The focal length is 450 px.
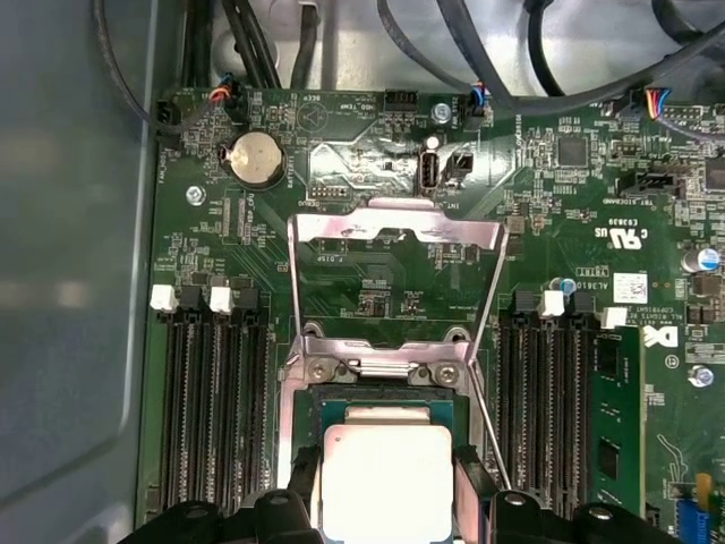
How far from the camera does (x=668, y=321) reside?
170 mm

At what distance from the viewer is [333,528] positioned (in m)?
0.148

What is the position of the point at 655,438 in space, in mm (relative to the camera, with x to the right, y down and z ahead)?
(111, 61, 168)

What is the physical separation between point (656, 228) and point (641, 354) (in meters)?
0.062

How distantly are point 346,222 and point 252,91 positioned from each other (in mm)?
89

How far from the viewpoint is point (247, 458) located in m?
0.165

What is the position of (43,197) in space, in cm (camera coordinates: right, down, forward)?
(-8.3, -2.1, 11.7)

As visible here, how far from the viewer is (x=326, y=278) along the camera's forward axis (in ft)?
0.564

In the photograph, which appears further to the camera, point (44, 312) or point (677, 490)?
point (677, 490)

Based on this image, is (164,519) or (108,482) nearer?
(164,519)

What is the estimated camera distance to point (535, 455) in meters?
0.164

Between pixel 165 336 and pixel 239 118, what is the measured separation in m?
0.087

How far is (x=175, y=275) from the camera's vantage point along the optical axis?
0.172 m

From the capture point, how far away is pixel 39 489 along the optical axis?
11.9 cm

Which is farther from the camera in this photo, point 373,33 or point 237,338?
point 373,33

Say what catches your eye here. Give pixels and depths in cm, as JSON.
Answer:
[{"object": "cpu", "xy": [385, 482], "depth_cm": 14.7}, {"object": "green stick", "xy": [612, 421], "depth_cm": 14.9}]

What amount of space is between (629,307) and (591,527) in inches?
3.85

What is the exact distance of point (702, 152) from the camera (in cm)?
17.5
